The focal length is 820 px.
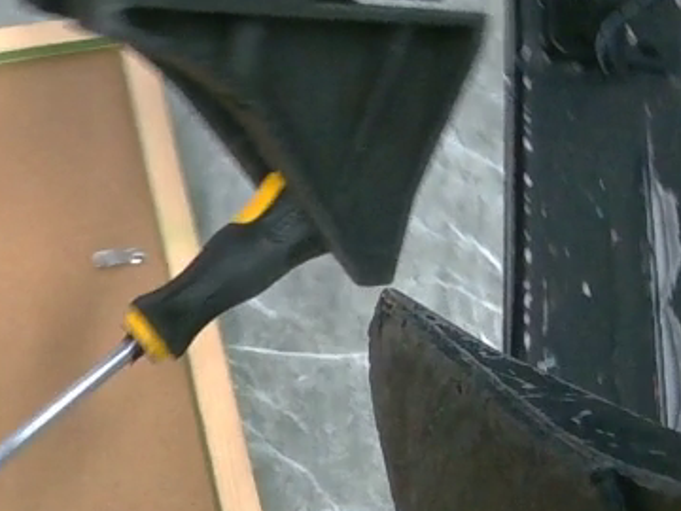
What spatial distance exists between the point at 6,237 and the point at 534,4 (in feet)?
1.02

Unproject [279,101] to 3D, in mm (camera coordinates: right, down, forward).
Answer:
(-15, -37, 196)

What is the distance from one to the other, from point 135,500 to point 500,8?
32.6 centimetres

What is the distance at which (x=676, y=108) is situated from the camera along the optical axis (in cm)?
46.3

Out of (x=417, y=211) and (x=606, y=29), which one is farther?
(x=606, y=29)

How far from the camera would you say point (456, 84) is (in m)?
0.22

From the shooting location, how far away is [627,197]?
0.44 metres

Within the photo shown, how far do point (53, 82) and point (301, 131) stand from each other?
0.746ft

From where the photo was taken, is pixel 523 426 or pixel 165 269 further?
pixel 165 269

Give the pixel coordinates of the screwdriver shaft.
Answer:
(2, 457)

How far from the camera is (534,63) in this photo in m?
0.46

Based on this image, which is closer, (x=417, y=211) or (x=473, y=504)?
(x=473, y=504)

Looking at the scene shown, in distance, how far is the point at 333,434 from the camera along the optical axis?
36.1 centimetres

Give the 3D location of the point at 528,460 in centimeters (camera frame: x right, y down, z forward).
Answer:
(1.8, 2.1, 9.0)

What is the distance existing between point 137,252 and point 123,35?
0.20 metres

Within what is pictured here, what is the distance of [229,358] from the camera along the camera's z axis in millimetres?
363

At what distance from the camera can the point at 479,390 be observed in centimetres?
10.3

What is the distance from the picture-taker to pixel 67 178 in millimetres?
363
